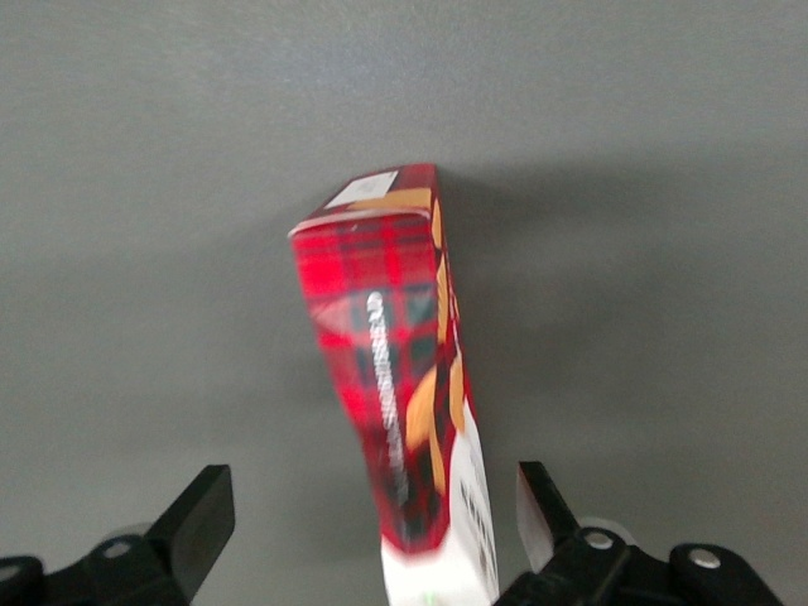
hand lateral shift for the box at (398, 379)	right 0.4 inches
vertical TCP jog to the box at (398, 379) in wrist frame	up 1.3 inches
depth of the box at (398, 379)	5.8 inches
